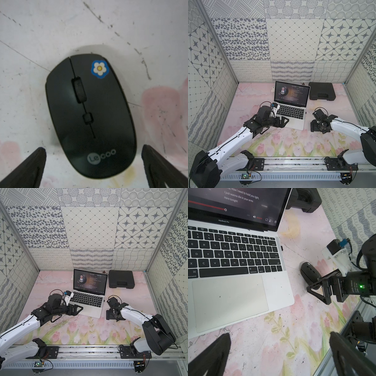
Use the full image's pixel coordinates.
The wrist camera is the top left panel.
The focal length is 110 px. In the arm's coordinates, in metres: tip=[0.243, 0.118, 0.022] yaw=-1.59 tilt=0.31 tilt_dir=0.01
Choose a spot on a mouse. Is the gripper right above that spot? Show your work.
Mouse: pixel (90, 114)
Where the gripper would land: (93, 151)
Error right in the image ~ -0.003 m
Error up in the image ~ 0.038 m
Image right, in the arm's axes = (cos(yaw), sin(yaw)) = (cos(-1.59), sin(-1.59)) = (-0.019, -1.000)
Image up, in the arm's axes = (-sin(yaw), cos(yaw)) = (1.000, -0.019)
Move = error right * image right + error up * image up = -0.003 * (-0.019, -1.000) + 0.038 * (1.000, -0.019) = (0.038, 0.002) m
New position = tip + move = (0.243, 0.118) + (0.038, 0.002) = (0.281, 0.120) m
Distance to move = sqrt(0.038**2 + 0.002**2) = 0.038 m
Lined up (within 0.02 m)? 0.038 >= 0.02, so no
